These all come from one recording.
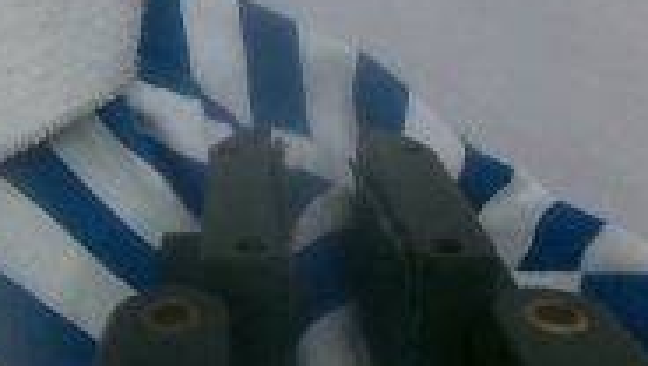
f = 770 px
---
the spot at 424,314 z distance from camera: 7.9 centimeters.
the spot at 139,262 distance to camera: 10.3 centimeters.
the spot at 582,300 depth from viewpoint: 7.7 centimeters.
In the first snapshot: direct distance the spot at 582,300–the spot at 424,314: 1.5 centimeters.
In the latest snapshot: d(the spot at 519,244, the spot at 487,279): 2.9 centimeters.
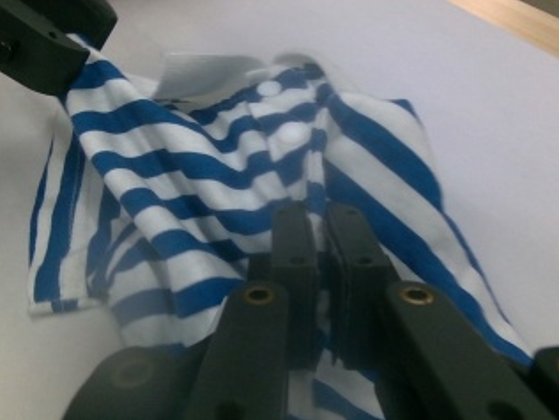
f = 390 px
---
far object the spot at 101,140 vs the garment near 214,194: The spot at 101,140.
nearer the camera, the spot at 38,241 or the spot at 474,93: The spot at 38,241.
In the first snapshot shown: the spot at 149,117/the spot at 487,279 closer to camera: The spot at 487,279.
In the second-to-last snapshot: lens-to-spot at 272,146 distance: 10.4 centimeters.
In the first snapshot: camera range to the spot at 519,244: 10.6 centimeters.
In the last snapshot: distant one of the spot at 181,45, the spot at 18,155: The spot at 181,45.
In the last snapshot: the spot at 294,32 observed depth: 26.6 centimeters.
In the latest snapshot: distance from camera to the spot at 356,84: 23.5 centimeters.
